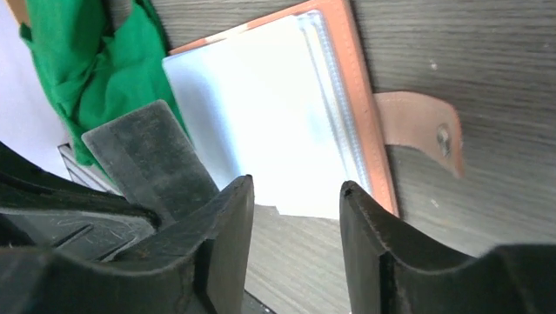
camera-to-pixel (446, 0) distance:
4.4 in.
distance from camera to pixel (150, 204):
8.9 in.
more distant: pixel (272, 135) or pixel (383, 10):
Pixel (272, 135).
pixel (343, 139) camera depth:
6.3 in.
viewer distance to pixel (511, 310):
1.3 in.
pixel (511, 310) ↔ pixel (43, 150) distance:
31.0 in.
d(pixel (150, 204), pixel (272, 135)):
3.5 in.
pixel (43, 150) depth estimate:
27.1 in.
